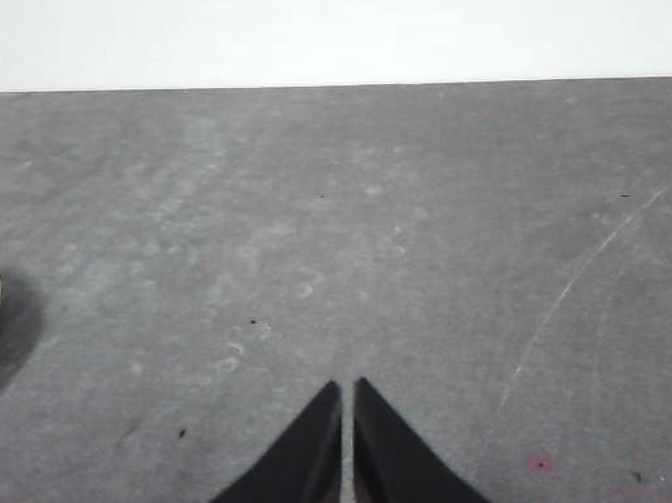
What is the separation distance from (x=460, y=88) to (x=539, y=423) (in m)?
0.491

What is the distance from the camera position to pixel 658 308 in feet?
1.049

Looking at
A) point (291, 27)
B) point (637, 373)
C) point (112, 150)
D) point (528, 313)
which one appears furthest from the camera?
point (291, 27)

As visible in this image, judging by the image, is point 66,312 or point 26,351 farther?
point 66,312

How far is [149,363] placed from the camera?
1.014 feet

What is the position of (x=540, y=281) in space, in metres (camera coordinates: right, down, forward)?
(0.123, 0.018, 0.348)

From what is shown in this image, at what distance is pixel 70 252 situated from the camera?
0.414 m

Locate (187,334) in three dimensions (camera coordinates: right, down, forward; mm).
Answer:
(-83, 47, 328)

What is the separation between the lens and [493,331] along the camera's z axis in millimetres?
314

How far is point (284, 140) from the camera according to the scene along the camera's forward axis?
0.571m

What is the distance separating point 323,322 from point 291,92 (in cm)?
43.5

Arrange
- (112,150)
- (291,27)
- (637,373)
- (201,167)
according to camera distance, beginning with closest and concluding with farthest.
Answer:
(637,373) → (201,167) → (112,150) → (291,27)

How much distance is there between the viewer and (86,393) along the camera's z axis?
0.294 metres

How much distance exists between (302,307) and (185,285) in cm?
8.0

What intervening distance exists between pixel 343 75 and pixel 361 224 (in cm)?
33.6

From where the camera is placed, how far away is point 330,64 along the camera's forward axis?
69.2 centimetres

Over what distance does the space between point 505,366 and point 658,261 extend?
14.1 centimetres

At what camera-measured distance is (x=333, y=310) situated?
33.7cm

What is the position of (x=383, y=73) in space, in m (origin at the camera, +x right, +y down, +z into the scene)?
(0.056, -0.211, 0.690)

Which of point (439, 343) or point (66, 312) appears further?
point (66, 312)

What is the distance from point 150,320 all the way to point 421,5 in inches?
18.88

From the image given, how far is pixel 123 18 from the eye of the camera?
69.5cm

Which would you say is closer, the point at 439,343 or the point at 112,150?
the point at 439,343
